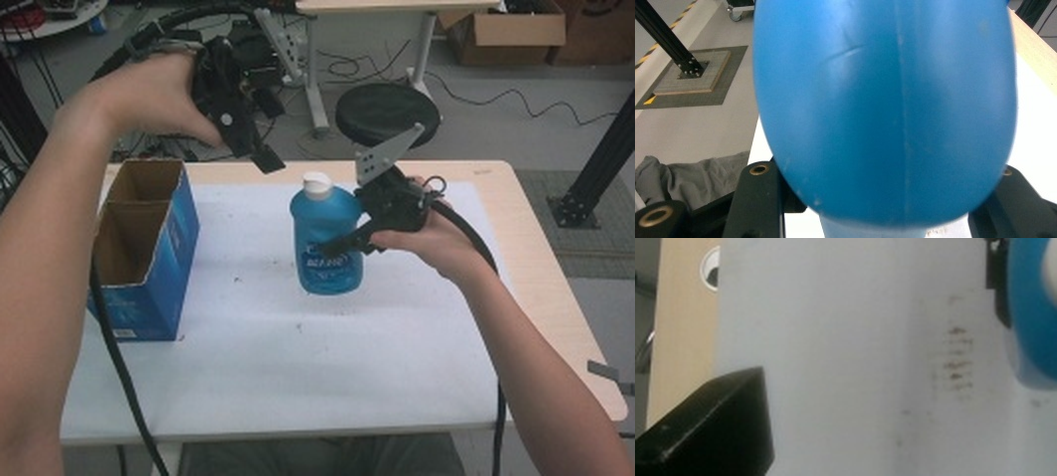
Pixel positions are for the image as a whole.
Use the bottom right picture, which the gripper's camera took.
distance from camera to point (919,341): 42.5 cm.
camera-to-point (886,410) distance: 42.5 cm.
depth order point (671,278) vs point (801,291) - farther: Point (671,278).
point (769,311) camera range: 47.9 cm.
viewer distance to point (847,254): 46.1 cm.
distance camera to point (763,300): 48.3 cm.
distance between point (763,300) and point (847,254): 10.3 cm.
